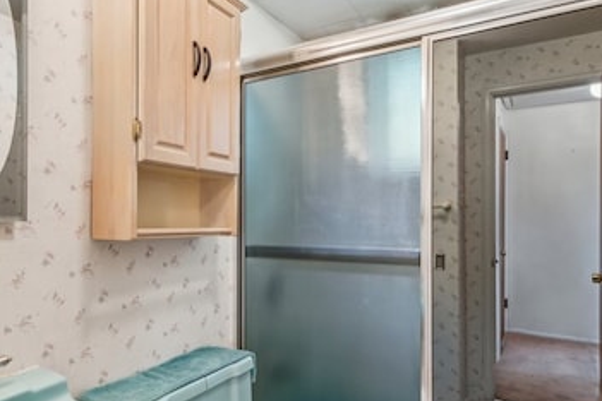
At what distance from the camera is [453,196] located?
5.86ft

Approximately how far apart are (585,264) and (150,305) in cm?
198

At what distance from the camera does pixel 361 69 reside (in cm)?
188

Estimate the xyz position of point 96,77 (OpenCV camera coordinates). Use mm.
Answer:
(-646, -382, 1314)

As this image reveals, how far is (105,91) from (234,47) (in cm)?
59

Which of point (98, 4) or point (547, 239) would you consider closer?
point (98, 4)

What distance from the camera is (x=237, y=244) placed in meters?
2.09

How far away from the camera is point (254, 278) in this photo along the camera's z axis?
6.77ft

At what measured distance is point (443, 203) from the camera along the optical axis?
1760 millimetres

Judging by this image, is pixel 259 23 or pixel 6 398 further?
pixel 259 23

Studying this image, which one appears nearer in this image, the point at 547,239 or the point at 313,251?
the point at 313,251

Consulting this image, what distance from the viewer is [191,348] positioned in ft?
5.66

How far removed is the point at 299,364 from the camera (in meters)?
1.95

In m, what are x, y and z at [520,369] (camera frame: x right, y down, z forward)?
(0.95, 0.76, 2.06)

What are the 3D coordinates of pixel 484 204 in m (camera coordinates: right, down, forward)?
(0.72, 0.02, 1.90)

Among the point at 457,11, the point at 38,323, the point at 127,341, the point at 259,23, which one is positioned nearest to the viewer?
the point at 38,323

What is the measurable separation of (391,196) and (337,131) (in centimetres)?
36

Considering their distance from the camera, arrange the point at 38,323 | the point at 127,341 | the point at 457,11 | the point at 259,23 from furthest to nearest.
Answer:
1. the point at 259,23
2. the point at 457,11
3. the point at 127,341
4. the point at 38,323

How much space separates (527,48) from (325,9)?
1.09 m

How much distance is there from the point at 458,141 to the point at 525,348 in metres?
1.16

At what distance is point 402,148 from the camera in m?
1.80

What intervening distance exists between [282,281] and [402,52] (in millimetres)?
1084

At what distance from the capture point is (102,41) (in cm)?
131
